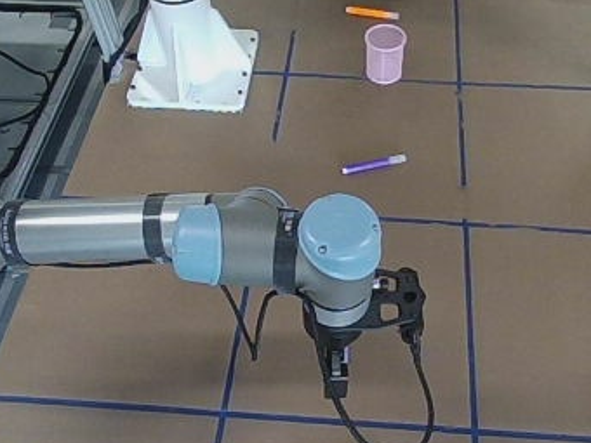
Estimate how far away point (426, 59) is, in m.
1.514
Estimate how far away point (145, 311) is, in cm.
113.0
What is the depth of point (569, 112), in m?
1.411
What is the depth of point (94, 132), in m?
1.376
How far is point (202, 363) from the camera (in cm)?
107.7
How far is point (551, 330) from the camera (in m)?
1.111
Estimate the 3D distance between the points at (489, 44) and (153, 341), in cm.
103.6
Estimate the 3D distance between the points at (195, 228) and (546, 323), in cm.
73.4
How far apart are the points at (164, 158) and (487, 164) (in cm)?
67.2
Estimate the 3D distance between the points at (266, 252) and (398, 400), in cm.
53.2
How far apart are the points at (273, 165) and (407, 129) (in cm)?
30.2
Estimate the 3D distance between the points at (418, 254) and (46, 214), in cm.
67.4
